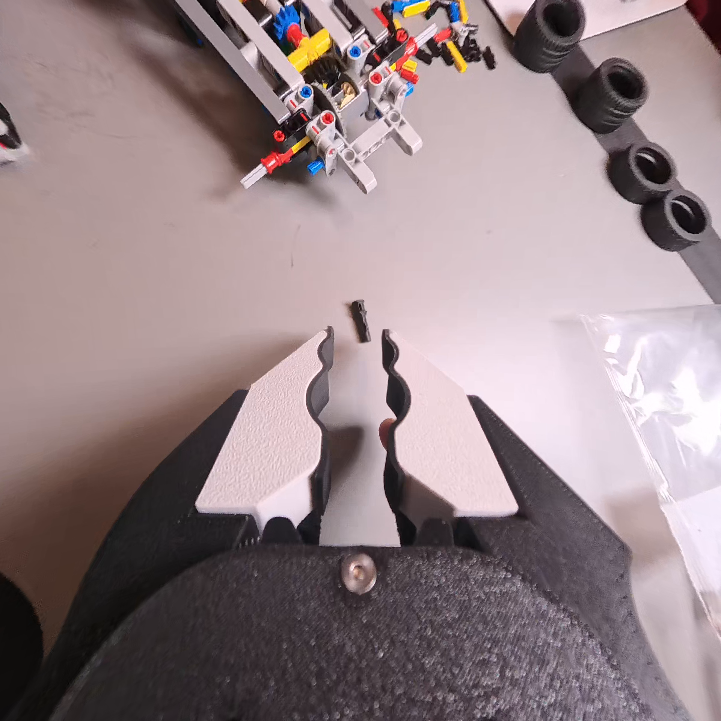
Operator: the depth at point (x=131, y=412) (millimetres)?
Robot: 146 millimetres
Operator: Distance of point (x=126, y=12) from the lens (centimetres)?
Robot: 18.3 centimetres
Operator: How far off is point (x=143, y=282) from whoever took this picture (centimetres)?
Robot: 15.8 centimetres
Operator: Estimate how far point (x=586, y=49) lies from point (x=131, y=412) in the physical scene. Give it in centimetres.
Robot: 42.3 centimetres
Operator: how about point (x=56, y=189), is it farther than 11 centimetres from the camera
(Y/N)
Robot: Y
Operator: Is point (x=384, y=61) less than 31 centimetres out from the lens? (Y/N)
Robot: Y
